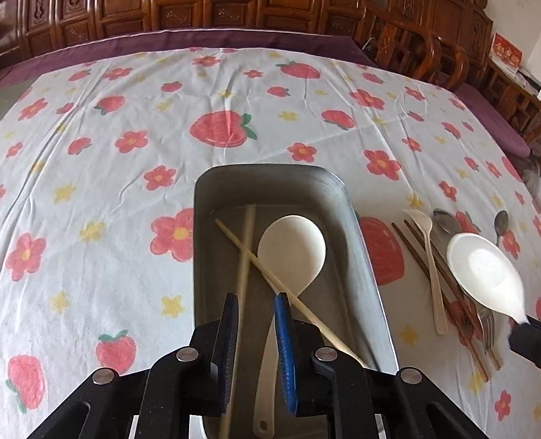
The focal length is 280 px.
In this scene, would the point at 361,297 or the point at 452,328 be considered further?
the point at 452,328

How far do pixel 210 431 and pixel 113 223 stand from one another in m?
0.202

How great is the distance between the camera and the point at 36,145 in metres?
0.286

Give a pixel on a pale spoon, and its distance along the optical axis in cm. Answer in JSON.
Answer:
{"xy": [292, 248], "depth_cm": 22.2}

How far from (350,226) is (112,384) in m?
0.192

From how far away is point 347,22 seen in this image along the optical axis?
3.169 feet

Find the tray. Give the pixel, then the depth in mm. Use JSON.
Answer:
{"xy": [209, 206], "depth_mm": 239}

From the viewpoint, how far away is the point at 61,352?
0.516ft

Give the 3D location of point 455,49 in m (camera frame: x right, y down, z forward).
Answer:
(0.588, -0.543, 0.603)

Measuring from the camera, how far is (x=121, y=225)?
235mm

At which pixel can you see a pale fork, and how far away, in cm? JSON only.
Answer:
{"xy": [432, 260], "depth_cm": 25.3}

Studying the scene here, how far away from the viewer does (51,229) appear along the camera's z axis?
0.219 meters

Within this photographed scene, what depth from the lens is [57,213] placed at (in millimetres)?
230

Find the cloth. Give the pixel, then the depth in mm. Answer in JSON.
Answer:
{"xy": [78, 179], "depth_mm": 260}

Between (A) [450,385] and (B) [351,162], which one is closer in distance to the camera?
(A) [450,385]

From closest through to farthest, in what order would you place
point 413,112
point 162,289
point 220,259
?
point 162,289 → point 220,259 → point 413,112

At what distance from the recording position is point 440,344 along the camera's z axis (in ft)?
0.680

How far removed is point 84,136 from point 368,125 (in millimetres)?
411

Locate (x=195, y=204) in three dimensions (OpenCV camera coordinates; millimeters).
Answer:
(-54, -11, 194)

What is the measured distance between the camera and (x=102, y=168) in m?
0.273

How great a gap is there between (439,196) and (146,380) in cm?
37.9
